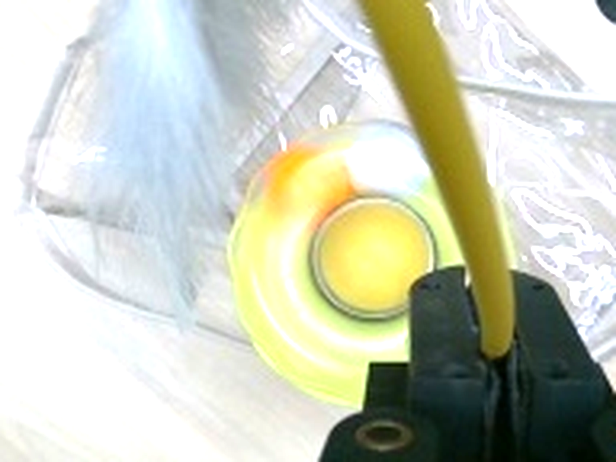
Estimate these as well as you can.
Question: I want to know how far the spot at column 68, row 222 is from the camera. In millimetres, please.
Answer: Around 427 millimetres

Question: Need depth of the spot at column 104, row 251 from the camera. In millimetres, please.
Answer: Around 428 millimetres

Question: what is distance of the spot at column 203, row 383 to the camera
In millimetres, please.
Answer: Around 430 millimetres

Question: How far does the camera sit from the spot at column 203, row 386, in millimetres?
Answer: Around 430 millimetres

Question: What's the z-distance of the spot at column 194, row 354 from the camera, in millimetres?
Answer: Around 430 millimetres

